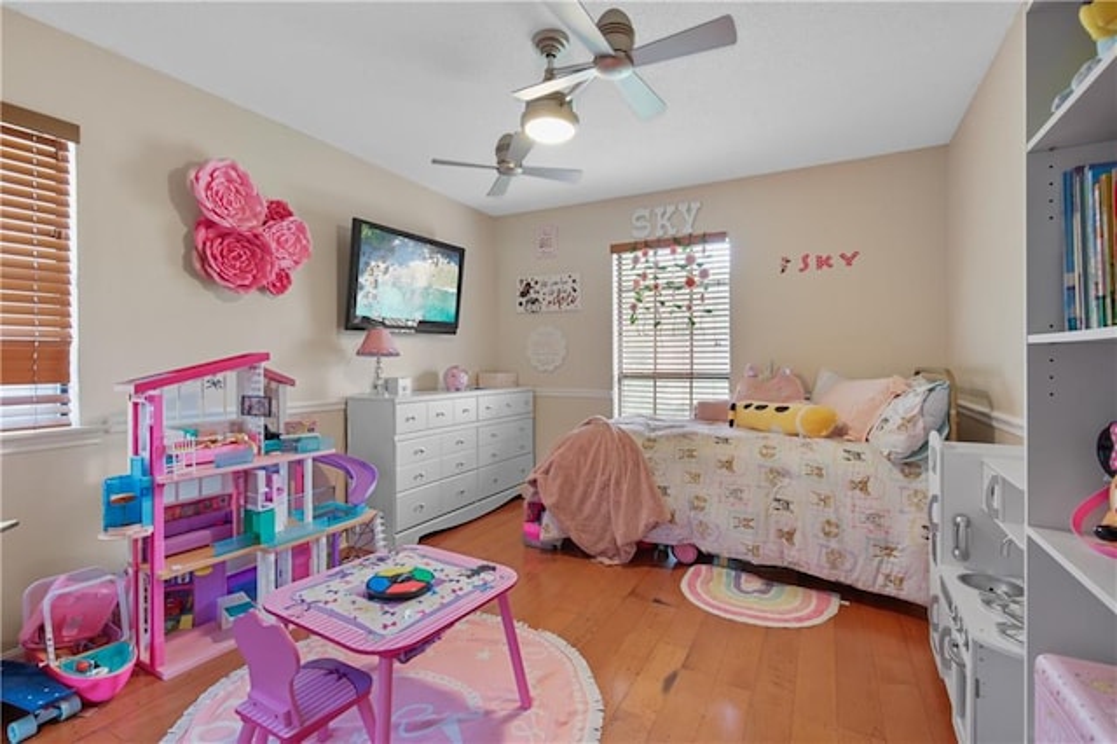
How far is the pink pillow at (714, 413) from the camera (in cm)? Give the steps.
Opposite edges: (693, 410), (729, 411)
True size ~ 25.5 cm
Size in pixels = sqrt((729 - 693)**2 + (411 - 410)**2) = 36 px
Focal length ~ 510 px
Depth = focal length * true size / size in pixels = 510 * 25.5 / 36 = 361.2 cm
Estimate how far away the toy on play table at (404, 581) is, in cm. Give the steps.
Opposite edges: (365, 584), (433, 582)
True size ~ 20.8 cm
Size in pixels = sqrt((433 - 365)**2 + (584 - 582)**2) = 68 px
Depth = focal length * true size / size in pixels = 510 * 20.8 / 68 = 156.0 cm
